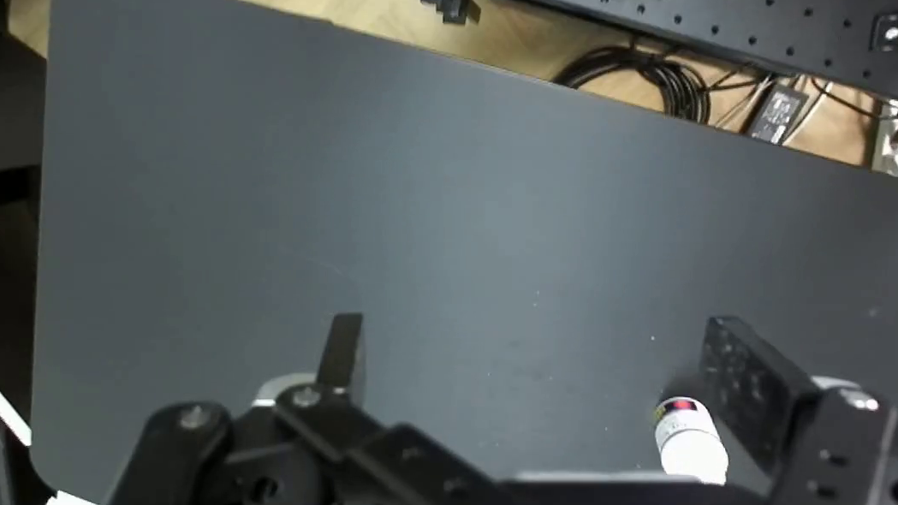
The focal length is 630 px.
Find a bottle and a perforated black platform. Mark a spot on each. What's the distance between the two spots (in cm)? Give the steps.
Bottle: at (686, 438), depth ≈ 58.0 cm
Perforated black platform: at (724, 5), depth ≈ 49.6 cm
Offset in the image plane ≈ 36.5 cm
Depth offset = 58.0 − 49.6 = 8.4 cm
Distance = √(offset in the image plane² + depth offset²) = √(36.5² + 8.4²) = 37.5 cm
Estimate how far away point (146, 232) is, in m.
0.72
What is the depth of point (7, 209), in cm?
161.5
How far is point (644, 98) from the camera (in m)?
1.29
